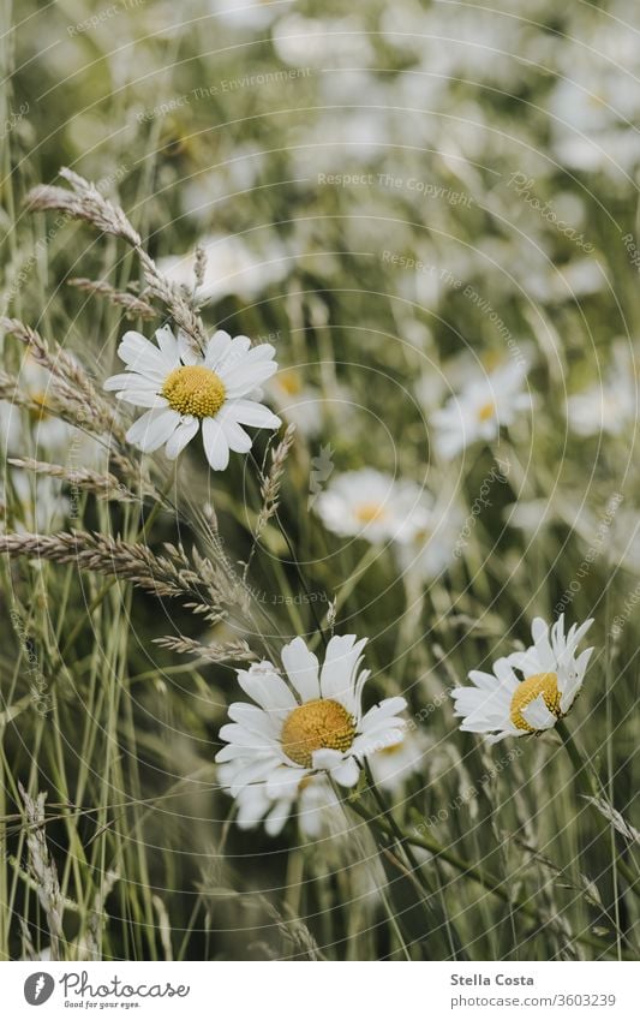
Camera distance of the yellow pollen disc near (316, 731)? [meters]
~0.292 meters.

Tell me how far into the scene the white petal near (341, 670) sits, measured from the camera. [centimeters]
~29.8 centimeters.

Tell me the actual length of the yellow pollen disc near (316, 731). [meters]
~0.016 meters.

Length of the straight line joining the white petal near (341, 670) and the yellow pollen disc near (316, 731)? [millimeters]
~15 millimeters.

